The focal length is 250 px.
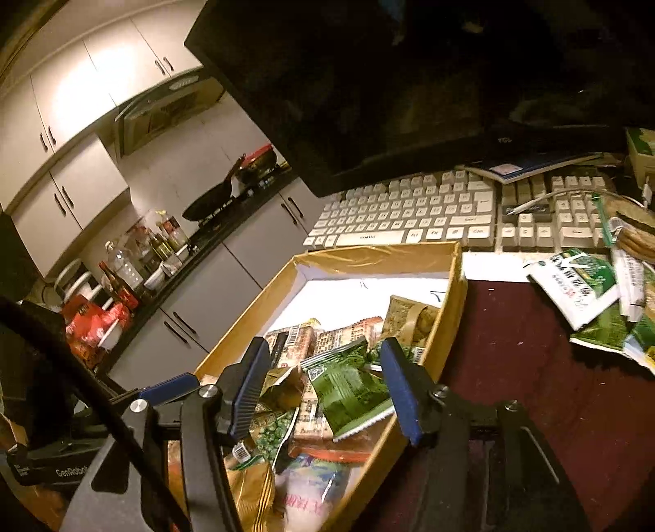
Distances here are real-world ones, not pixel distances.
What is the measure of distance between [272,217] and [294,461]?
1070 millimetres

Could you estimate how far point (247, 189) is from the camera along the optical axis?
1.260 m

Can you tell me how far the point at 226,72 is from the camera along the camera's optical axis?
29.7 cm

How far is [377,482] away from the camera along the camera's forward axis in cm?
10.3

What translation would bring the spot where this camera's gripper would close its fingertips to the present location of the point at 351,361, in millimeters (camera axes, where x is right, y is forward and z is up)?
(16, 26, -17)

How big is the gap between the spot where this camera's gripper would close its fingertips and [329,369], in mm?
35

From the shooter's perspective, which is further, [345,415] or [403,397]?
[345,415]

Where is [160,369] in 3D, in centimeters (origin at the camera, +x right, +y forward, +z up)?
(-63.6, 77.8, -35.6)

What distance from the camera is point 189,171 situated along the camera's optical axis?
1240 millimetres

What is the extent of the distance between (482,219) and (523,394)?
0.544 feet

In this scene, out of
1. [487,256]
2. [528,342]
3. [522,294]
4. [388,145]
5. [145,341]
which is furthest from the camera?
[145,341]

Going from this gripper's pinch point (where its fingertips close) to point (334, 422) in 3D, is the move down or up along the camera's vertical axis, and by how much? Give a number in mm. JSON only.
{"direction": "down", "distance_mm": 52}

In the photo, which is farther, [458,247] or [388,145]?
[388,145]

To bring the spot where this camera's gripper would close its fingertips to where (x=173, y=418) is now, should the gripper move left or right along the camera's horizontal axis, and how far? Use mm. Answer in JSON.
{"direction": "left", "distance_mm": 53}

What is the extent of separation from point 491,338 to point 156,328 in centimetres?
98.9

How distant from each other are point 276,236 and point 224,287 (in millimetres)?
334

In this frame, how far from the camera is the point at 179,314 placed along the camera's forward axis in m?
0.843

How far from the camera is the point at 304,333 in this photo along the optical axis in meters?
0.238

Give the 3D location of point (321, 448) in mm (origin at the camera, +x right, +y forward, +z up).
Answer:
(-3, 138, -112)

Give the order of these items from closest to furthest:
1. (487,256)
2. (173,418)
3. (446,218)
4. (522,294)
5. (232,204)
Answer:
(173,418) < (522,294) < (487,256) < (446,218) < (232,204)

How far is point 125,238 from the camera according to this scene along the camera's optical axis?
0.977 meters

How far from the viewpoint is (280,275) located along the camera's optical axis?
0.326 m

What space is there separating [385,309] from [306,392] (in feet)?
0.355

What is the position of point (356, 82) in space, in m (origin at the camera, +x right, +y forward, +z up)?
(0.039, 0.247, 0.245)

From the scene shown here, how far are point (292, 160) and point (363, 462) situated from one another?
1.454ft

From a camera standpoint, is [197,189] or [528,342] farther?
[197,189]

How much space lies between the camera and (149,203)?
43.21 inches
